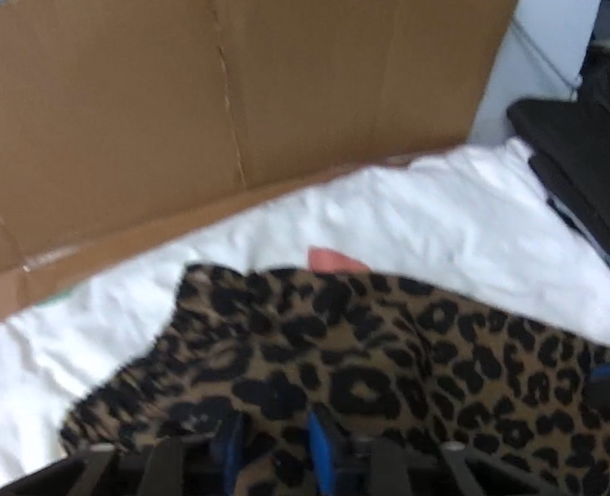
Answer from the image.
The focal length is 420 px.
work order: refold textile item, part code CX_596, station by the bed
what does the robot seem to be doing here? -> handling or folding a piece of cloth
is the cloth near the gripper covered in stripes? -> no, it has a leopard print
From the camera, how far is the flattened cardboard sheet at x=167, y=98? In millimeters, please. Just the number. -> 292
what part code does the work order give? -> the work order gives the part code CX_596.
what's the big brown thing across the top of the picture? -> a sheet of cardboard
